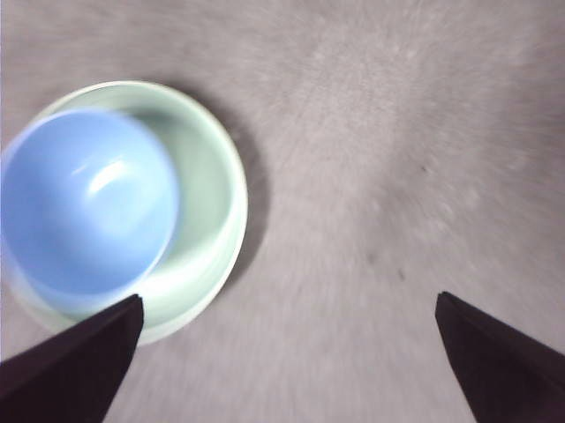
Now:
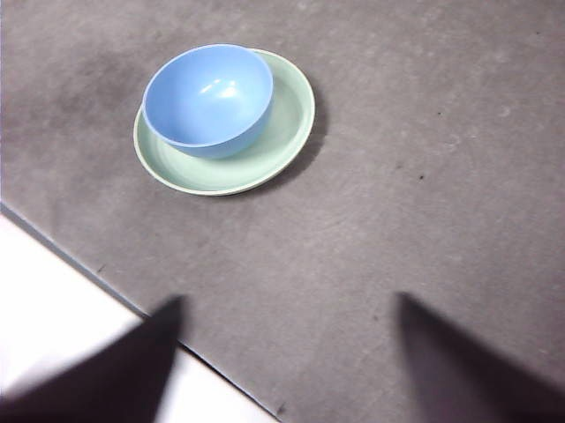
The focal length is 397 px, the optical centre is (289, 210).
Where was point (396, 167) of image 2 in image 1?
[369, 261]
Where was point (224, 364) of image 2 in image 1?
out of view
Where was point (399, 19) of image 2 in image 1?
out of view
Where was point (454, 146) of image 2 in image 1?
[446, 225]
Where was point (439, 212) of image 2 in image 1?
[425, 330]
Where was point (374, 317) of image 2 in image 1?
out of view
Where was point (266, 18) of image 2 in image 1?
out of view
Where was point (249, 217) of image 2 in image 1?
[183, 346]
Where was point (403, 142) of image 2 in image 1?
[376, 220]
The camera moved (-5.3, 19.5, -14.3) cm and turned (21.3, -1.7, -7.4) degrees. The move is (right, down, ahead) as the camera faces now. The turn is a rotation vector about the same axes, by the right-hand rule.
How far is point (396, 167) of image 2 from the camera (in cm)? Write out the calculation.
In image 1: (369, 261)
Lens distortion: small
Corrected for the turn = (369, 261) rotated by (-21.3, 1.7, 7.4) degrees = (374, 440)
Parallax in y = 440 - 167 = 273 px
Pixels from centre = 440 - 210 = 230 px
Depth = (focal length · move down - pixels from centre · move ahead) / parallax = (397 · 19.5 - 230 · (-14.3)) / 273 = (7741.5 - (-3289)) / 273 = 11030.5 / 273 = 40.4 cm
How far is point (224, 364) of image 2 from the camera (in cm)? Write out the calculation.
In image 1: out of view, so can't triangulate
Estimated depth ≈ 33.8 cm
